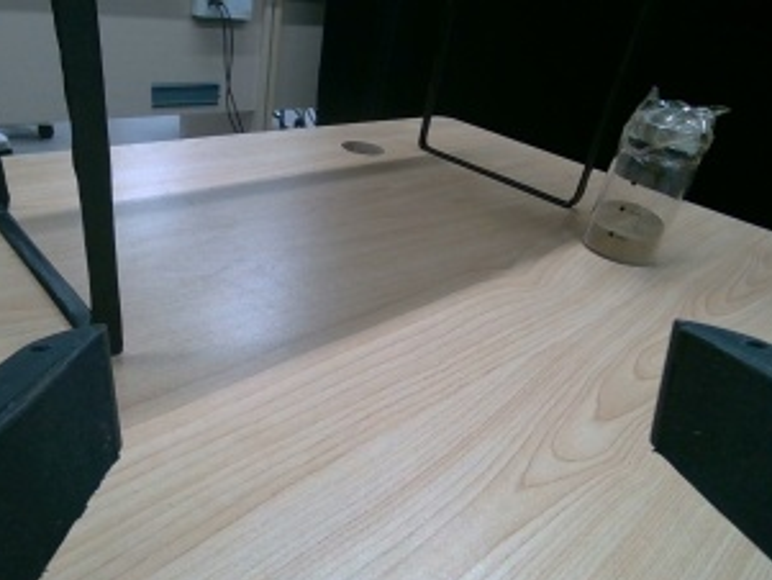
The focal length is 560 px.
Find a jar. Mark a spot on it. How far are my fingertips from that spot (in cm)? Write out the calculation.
Where the fingertips would meet: at (376, 341), depth ≈ 11.2 cm
Jar: at (655, 165), depth ≈ 47.2 cm
Forward = object depth − fingertip depth = 47.2 − 11.2 = 36.0 cm
Right of the fingertips ≈ 27.3 cm
Down from the fingertips ≈ -12.8 cm
Distance = √(forward² + right² + down²) = √(36.0² + 27.3² + (-12.8)²) = 47.0 cm
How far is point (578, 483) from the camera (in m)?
0.251
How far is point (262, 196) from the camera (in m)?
0.515
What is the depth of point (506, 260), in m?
0.464
